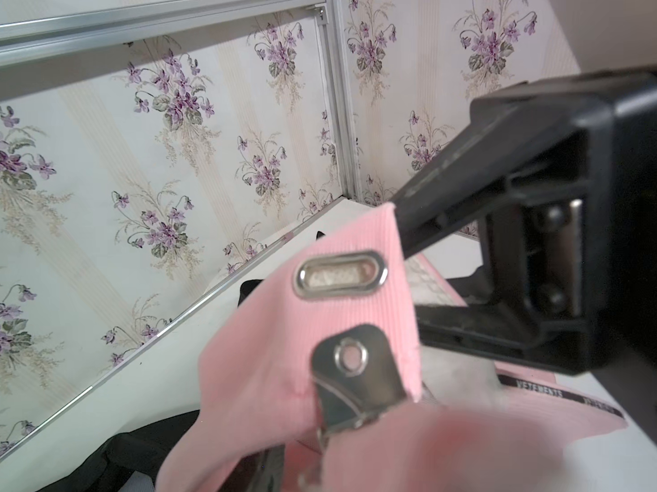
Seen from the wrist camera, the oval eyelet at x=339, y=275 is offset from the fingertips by 0.5 cm to the left.
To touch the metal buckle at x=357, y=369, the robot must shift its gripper 0.1 cm to the left, 4.3 cm up and 1.7 cm back.
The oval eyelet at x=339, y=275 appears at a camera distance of 7.1 cm.
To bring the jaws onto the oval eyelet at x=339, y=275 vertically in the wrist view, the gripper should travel 5.3 cm up.
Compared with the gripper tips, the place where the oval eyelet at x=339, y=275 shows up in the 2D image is higher.
